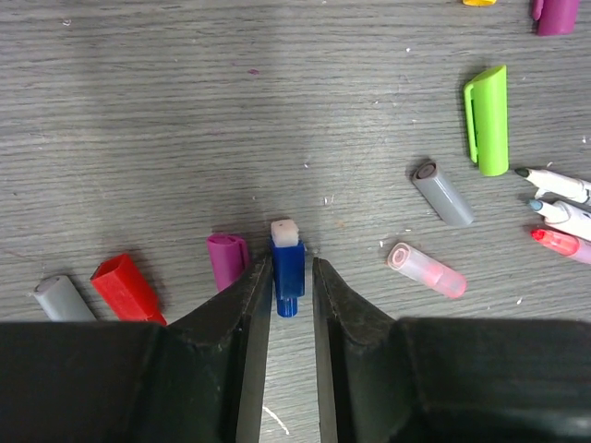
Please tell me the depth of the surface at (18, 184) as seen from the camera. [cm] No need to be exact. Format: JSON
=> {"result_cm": 12}
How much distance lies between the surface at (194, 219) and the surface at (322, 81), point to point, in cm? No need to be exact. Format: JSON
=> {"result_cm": 7}
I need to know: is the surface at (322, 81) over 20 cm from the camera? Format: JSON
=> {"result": false}
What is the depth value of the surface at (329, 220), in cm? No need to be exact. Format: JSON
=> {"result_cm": 15}
